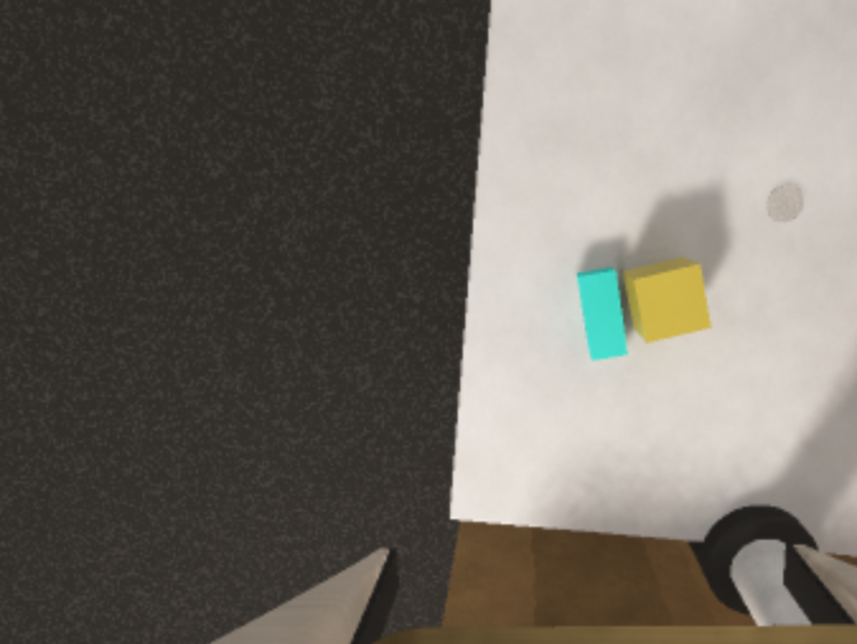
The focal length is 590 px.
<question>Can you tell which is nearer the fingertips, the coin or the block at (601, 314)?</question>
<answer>The block</answer>
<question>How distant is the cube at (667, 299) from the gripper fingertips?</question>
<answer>12.0 inches</answer>
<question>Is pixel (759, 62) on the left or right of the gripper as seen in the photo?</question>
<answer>Right</answer>
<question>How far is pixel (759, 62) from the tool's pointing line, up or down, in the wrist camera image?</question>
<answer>Up: 6.6 inches</answer>
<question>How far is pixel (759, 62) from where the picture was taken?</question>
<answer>15.8 inches</answer>
